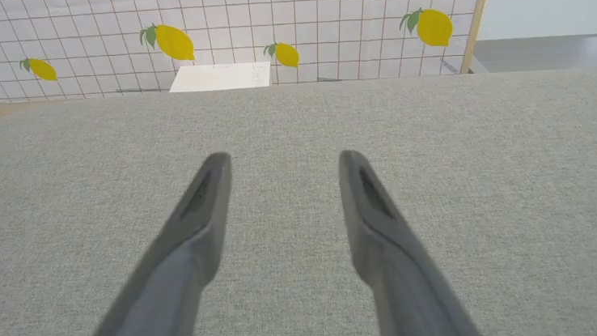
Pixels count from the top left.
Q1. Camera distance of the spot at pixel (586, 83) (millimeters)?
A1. 412 millimeters.

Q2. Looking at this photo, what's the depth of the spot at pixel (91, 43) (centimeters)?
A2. 86.1 centimeters.

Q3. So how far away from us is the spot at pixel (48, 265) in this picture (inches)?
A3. 10.0 inches.

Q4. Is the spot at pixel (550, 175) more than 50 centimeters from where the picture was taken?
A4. Nope.

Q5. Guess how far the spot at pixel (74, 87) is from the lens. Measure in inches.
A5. 36.9 inches.

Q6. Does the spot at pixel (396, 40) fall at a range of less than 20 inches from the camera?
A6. Nope.

